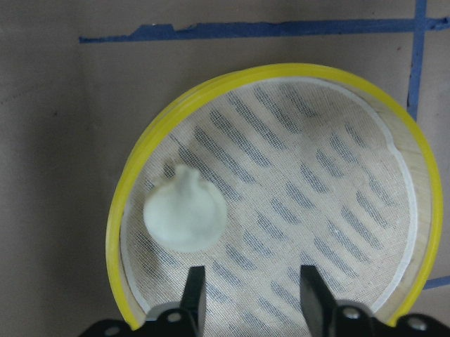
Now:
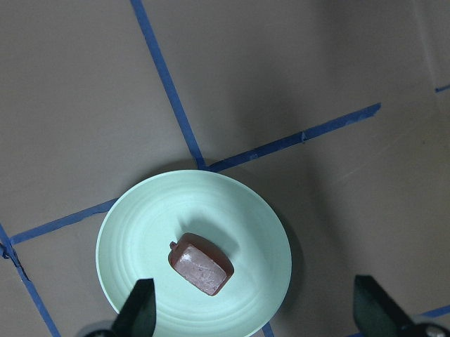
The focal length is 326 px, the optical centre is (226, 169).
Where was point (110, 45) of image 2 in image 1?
out of view
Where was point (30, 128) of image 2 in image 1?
out of view
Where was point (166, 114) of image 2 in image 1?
out of view
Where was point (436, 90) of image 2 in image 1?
[77, 38]
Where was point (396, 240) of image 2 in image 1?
[1, 250]
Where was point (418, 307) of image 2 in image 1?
out of view
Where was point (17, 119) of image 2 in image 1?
out of view
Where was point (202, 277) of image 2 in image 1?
out of view
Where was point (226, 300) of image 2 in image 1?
out of view
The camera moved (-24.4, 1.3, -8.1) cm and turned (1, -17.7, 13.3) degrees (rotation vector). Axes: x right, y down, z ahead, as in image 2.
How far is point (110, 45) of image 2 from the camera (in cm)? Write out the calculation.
Match in image 1: out of view, so can't triangulate
Estimated depth ≈ 31.6 cm
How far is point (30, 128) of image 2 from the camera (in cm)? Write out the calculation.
Match in image 1: out of view, so can't triangulate
Estimated depth ≈ 33.6 cm
